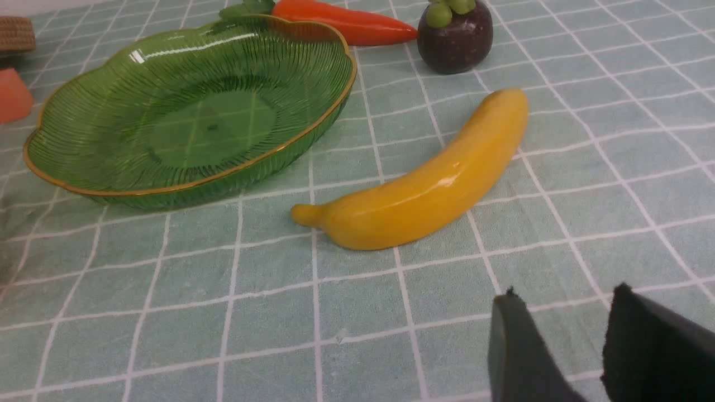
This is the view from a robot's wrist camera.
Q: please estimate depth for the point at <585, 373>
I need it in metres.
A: About 0.221 metres.
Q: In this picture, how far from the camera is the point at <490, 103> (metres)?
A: About 0.322 metres from the camera.
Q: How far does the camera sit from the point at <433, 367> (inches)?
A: Looks like 9.1 inches.
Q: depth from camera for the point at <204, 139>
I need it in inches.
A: That's 15.5 inches.
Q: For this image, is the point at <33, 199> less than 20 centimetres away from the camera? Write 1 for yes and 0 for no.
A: 0
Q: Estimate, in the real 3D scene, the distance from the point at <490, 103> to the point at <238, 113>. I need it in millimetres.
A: About 206 millimetres, straight-line.
